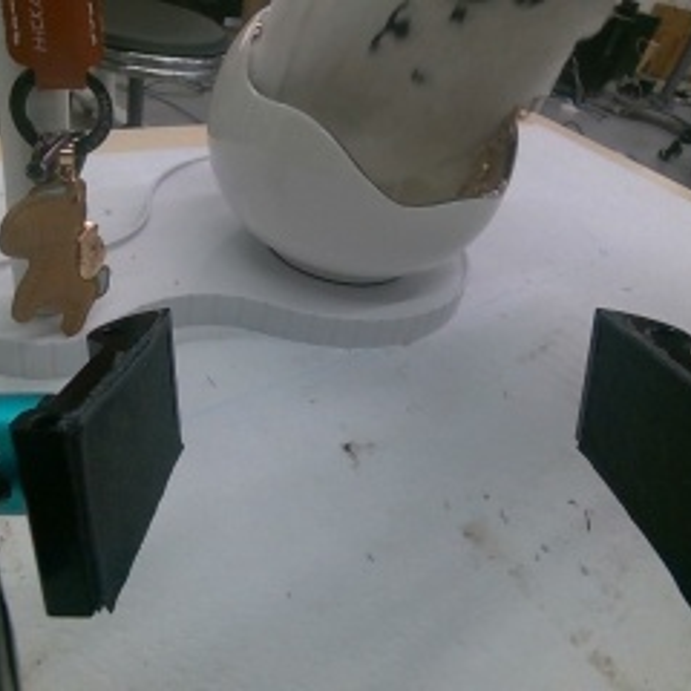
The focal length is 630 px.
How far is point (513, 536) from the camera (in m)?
0.21
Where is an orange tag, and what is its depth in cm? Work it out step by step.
Pixel: (67, 44)
Opposite edges: (10, 44), (102, 44)
Apparent size = 102 - 10 = 92 px
True size ~ 2.4 cm
Distance from the camera = focal length * true size / apparent size = 630 * 2.4 / 92 = 16.4 cm
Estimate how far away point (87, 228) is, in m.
0.21
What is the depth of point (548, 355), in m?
0.31
